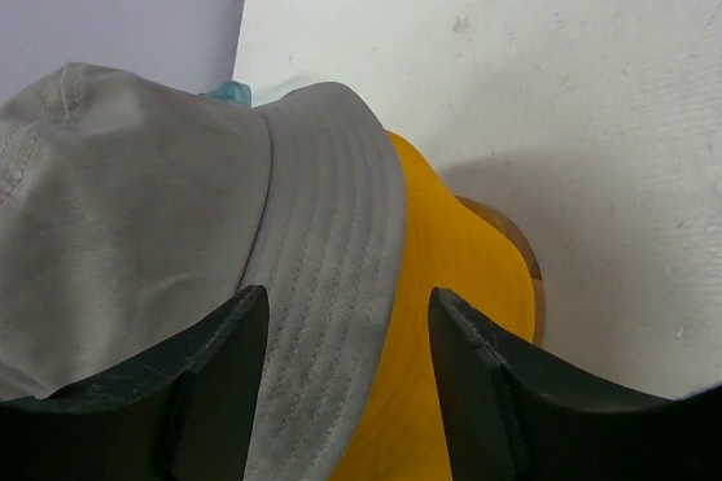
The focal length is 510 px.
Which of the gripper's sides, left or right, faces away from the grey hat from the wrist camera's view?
right
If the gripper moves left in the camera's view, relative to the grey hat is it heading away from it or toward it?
toward it
